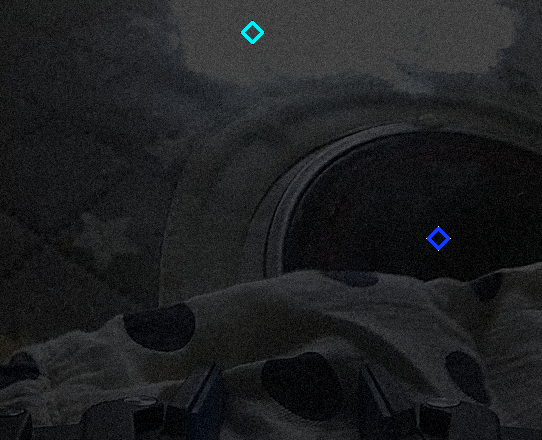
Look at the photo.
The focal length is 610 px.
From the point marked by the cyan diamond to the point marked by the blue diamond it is 17.1 cm.
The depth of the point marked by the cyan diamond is 34.8 cm.
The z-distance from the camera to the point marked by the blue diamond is 25.6 cm.
